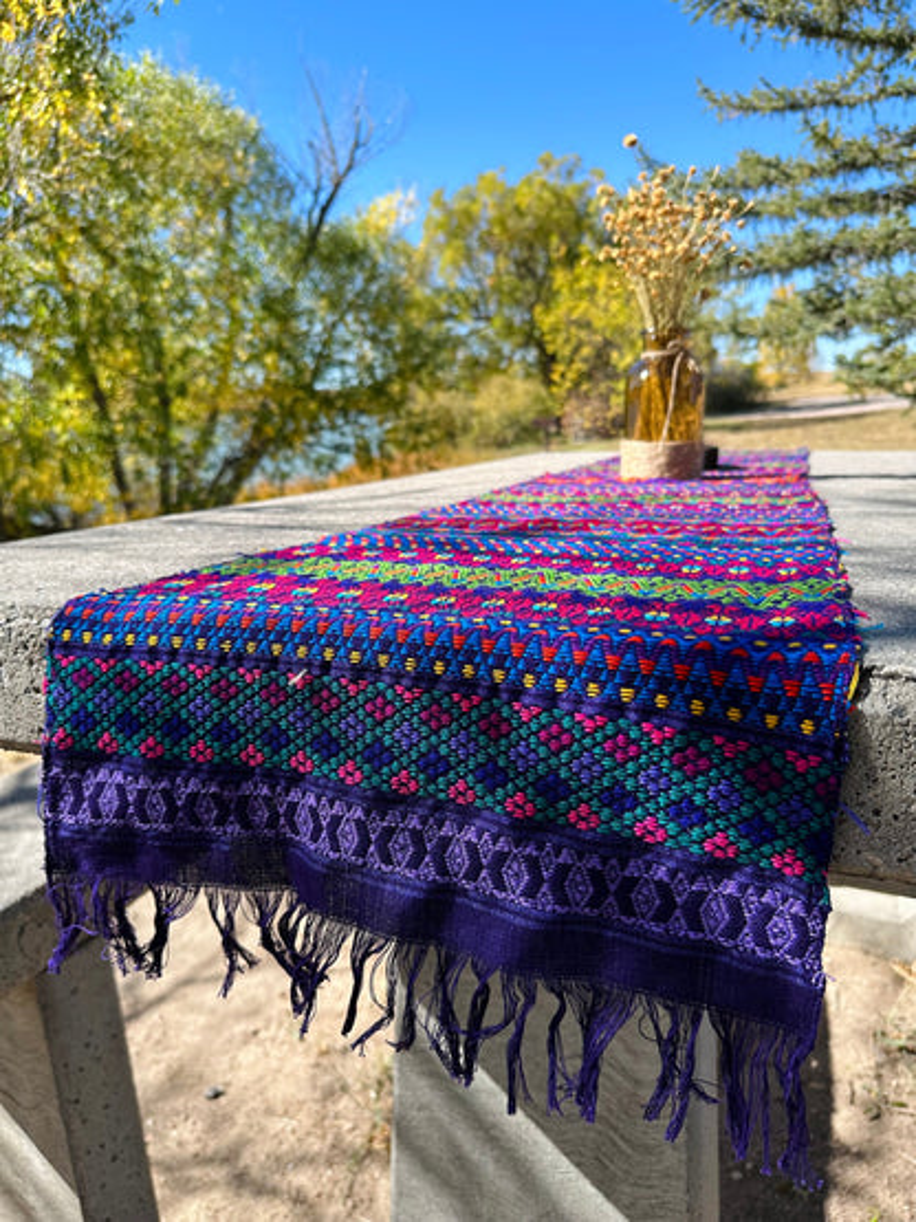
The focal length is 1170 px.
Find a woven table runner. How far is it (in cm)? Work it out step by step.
Position in the image: (492, 771)
Edge pixels: (49, 751), (835, 791)
Size in the image = √((835 - 49)² + (791 - 751)²) = 787 px
Physical size ≈ 35.0 cm
Distance from the camera = focal length × physical size / size in the image = 1170 × 35.0 / 787 = 52.0 cm
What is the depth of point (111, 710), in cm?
56.5
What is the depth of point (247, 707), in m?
0.54
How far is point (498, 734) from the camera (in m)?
0.50
